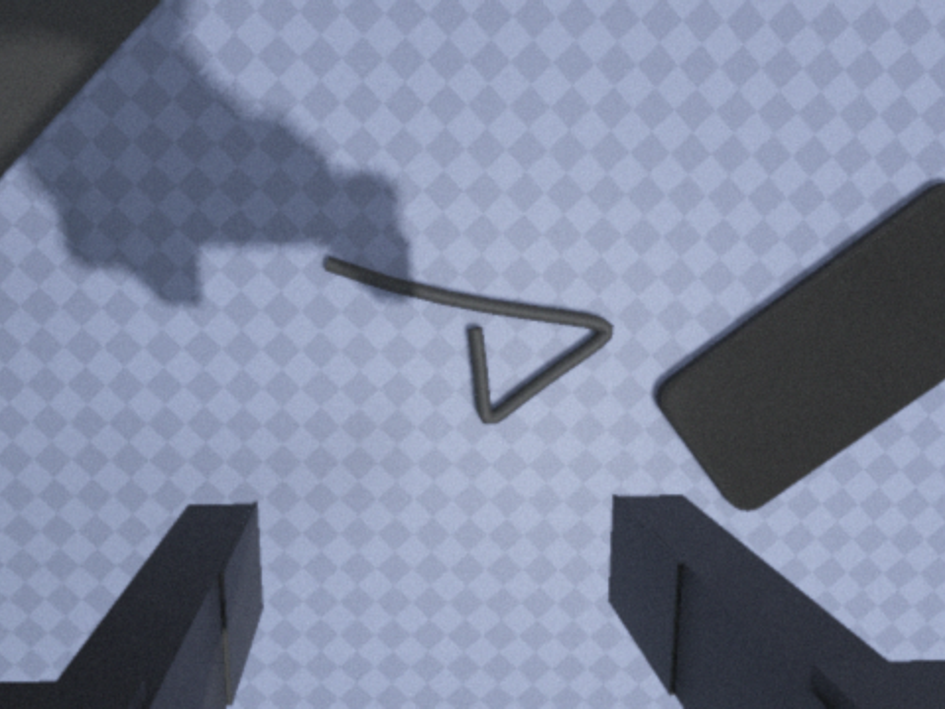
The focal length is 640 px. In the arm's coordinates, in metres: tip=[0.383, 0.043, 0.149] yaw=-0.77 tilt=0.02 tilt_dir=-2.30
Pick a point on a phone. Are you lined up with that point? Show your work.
Phone: at (845, 347)
Going straight down, the gripper lands at: (404, 381)
Offset right in the image: about 0.183 m
Offset up in the image: about 0.012 m
Image right, in the arm's axes = (cos(yaw), sin(yaw)) = (cos(-0.77), sin(-0.77)) = (0.718, -0.696)
Image up, in the arm's axes = (-sin(yaw), cos(yaw)) = (0.696, 0.718)
Move = offset right * image right + offset up * image up = 0.183 * (0.718, -0.696) + 0.012 * (0.696, 0.718) = (0.140, -0.119) m
Target = tip + move = (0.383, 0.043) + (0.140, -0.119) = (0.523, -0.076) m
Distance to move = sqrt(0.140^2 + (-0.119)^2) = 0.184 m
Lined up (within 0.02 m)? 0.184 >= 0.02, so no
